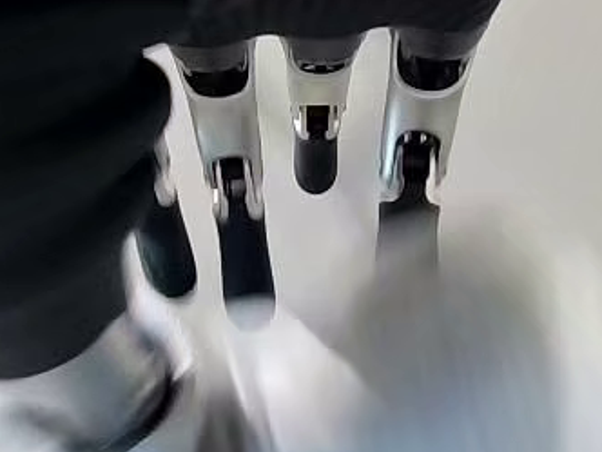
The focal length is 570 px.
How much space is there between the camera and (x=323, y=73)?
0.170 meters

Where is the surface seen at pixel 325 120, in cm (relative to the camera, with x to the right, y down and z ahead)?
(0.8, -3.5, 19.3)

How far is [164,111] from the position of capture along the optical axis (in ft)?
0.210

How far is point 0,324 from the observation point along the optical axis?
79mm

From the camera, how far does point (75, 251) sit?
0.238 feet

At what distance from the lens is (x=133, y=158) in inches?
2.56

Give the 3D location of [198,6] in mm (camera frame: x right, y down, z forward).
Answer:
(-10, -21, 56)

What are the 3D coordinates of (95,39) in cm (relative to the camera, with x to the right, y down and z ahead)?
(-1.8, -1.7, 5.2)

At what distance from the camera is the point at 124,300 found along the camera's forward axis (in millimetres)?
132

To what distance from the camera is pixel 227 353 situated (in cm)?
17.5

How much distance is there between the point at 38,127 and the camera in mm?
55

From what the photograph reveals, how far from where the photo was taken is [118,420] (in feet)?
0.435
